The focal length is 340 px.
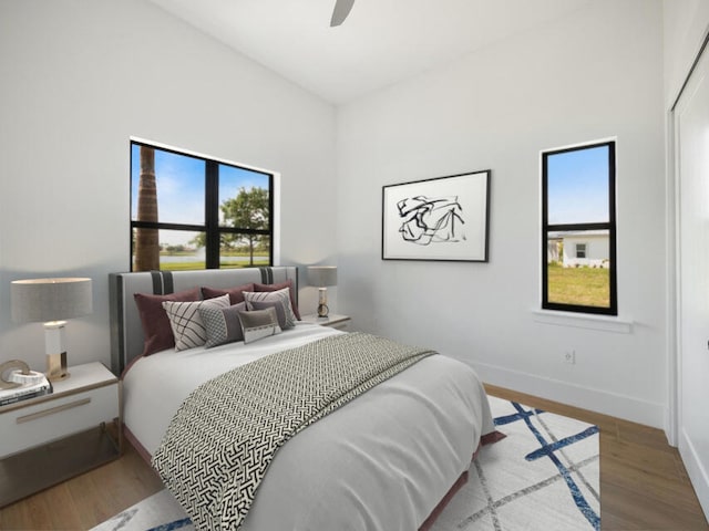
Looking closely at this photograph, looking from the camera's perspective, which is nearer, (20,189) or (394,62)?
(20,189)

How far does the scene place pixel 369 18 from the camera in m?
2.79

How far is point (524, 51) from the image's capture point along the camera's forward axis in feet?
9.76

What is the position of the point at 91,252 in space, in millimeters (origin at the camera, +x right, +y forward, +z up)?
(-1865, 2400, 90)

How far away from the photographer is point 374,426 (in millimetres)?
1394

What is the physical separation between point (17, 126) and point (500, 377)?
4075mm

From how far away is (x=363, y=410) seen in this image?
4.80ft

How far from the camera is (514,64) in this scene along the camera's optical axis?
303 centimetres

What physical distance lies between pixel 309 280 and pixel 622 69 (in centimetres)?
323

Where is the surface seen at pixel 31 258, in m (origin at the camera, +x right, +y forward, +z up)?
(-2.05, 2.15, 0.05)

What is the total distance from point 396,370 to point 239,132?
2735mm

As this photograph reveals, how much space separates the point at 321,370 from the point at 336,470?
68 cm

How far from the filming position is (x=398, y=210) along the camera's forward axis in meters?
3.77

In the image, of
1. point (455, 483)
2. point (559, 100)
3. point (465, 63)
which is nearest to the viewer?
point (455, 483)

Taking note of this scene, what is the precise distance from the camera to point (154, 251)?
2.90 meters

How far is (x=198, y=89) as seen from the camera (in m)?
2.98

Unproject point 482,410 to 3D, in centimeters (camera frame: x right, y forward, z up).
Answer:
(78, 207, -89)

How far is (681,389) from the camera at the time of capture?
6.99 ft

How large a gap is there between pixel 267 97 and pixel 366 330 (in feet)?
9.21

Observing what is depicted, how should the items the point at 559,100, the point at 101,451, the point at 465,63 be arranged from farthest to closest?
the point at 465,63
the point at 559,100
the point at 101,451

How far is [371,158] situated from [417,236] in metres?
1.13

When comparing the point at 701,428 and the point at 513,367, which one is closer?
the point at 701,428

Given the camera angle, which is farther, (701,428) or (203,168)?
(203,168)
